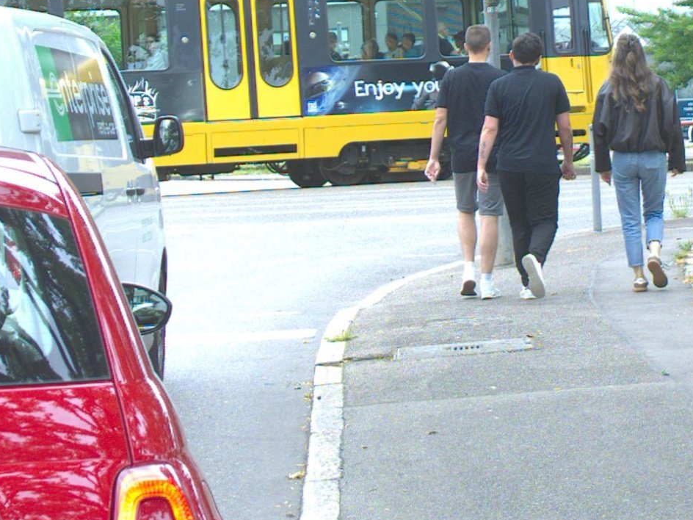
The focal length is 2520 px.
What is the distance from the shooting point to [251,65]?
35575 millimetres

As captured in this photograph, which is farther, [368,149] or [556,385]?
[368,149]

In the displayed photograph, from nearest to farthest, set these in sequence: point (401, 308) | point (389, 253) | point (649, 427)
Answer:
point (649, 427) → point (401, 308) → point (389, 253)

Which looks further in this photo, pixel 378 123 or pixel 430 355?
pixel 378 123

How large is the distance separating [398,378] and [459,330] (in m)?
1.88

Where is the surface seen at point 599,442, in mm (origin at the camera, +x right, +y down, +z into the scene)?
(1034, 743, 10331)

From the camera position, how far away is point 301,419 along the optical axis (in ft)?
40.4

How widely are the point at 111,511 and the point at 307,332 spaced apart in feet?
40.2

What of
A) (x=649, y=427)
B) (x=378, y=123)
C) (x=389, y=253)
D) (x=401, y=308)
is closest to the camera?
(x=649, y=427)

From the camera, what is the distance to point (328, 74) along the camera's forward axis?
118ft

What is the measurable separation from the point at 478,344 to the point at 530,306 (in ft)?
7.63

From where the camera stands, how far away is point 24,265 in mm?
4449

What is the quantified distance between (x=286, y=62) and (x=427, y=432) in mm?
25086

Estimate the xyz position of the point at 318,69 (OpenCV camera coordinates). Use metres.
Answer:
(-0.39, -2.70, 35.86)

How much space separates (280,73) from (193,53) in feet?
4.25

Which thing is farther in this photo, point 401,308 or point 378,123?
point 378,123

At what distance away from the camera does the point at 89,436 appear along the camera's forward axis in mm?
4363

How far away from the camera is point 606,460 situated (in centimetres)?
990

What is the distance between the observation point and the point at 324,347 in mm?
15606

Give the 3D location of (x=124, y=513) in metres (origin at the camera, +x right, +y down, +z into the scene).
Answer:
(-0.38, 0.43, 4.30)

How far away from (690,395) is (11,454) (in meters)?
7.54

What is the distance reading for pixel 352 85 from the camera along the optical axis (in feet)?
118

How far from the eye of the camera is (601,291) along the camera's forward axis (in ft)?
55.4
